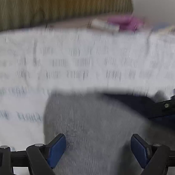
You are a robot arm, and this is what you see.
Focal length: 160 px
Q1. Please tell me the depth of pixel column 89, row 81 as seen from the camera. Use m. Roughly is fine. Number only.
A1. 0.30

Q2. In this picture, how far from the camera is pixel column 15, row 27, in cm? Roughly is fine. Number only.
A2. 85

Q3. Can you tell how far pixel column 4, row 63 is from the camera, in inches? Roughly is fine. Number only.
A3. 14

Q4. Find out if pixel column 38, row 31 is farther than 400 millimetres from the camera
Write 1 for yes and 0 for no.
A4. 1

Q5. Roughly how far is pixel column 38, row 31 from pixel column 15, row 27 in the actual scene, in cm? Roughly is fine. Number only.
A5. 39

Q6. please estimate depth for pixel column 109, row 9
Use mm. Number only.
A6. 1499

